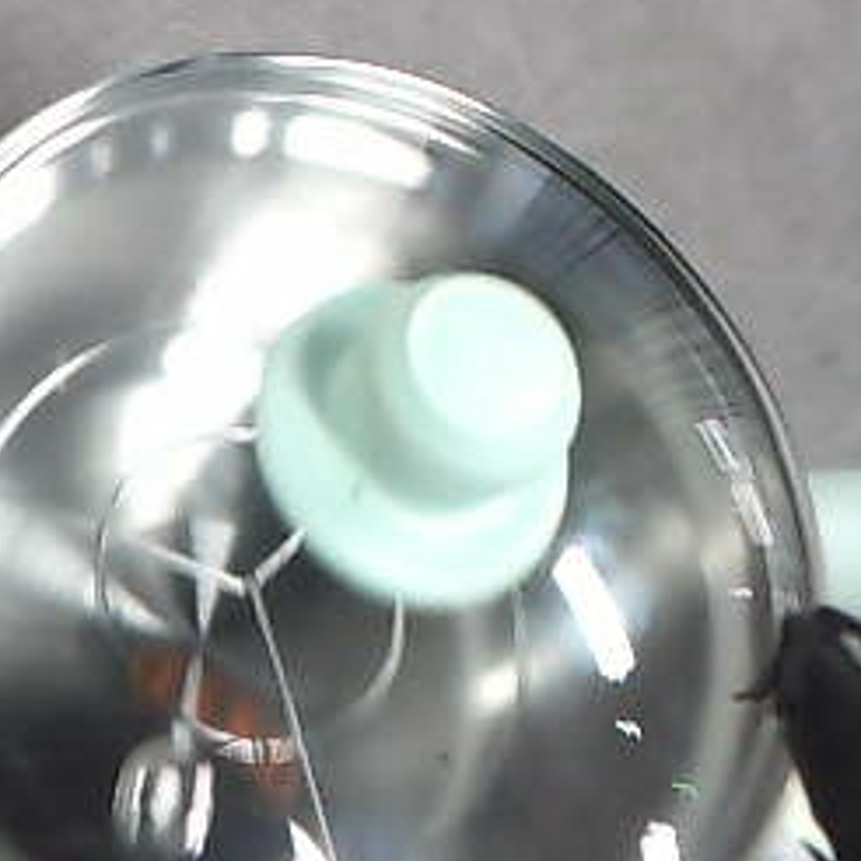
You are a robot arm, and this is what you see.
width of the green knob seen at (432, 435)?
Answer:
Approx. 1.7 inches
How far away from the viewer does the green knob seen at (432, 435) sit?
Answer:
Approx. 8.3 inches
